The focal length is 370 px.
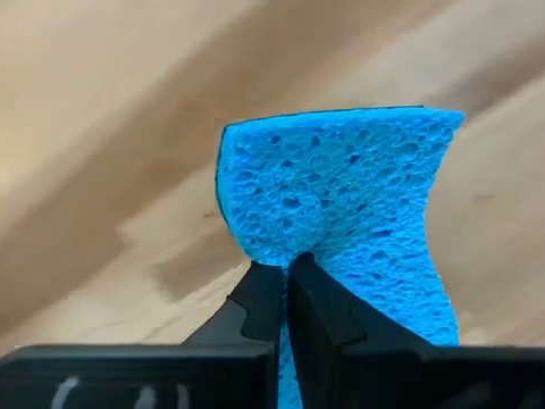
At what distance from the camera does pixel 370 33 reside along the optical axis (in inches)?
5.83

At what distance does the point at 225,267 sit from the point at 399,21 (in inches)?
4.89

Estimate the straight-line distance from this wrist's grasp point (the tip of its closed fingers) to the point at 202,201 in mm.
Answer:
65

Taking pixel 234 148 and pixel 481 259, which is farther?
pixel 481 259

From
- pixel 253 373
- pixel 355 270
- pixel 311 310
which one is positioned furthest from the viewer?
pixel 355 270

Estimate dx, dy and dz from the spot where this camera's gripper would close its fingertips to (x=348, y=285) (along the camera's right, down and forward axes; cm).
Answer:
(1.7, 0.4, -0.3)

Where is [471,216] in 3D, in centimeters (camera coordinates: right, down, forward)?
(8.3, 0.5, 15.7)

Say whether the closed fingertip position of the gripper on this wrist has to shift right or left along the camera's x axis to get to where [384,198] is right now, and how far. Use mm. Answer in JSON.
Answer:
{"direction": "right", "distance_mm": 26}

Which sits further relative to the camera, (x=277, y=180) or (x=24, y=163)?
(x=24, y=163)

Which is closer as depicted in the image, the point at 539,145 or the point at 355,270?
the point at 355,270

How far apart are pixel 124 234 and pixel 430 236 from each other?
0.13 m

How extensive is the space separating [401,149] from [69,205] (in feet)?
0.47

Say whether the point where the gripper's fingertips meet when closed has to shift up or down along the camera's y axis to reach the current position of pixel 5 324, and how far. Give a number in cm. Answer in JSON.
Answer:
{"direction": "down", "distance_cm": 3.9}

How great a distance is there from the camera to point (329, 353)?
0.211 feet

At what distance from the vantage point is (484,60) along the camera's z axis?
148 mm

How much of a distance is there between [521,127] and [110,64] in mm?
171

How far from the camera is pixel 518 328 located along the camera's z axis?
0.16 m

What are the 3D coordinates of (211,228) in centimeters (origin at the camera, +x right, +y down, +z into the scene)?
(-2.7, 1.1, 16.2)

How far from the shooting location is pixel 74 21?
15.1cm

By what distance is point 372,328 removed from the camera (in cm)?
6.4

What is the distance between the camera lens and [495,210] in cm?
15.6

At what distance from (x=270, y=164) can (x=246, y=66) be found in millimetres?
76

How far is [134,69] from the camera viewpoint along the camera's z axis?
153mm

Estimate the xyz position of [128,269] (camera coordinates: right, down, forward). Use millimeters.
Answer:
(-66, 30, 166)

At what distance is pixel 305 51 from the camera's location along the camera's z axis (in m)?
0.15

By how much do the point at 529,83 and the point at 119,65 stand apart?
166mm

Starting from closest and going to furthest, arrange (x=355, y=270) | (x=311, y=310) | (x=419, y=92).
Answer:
(x=311, y=310), (x=355, y=270), (x=419, y=92)
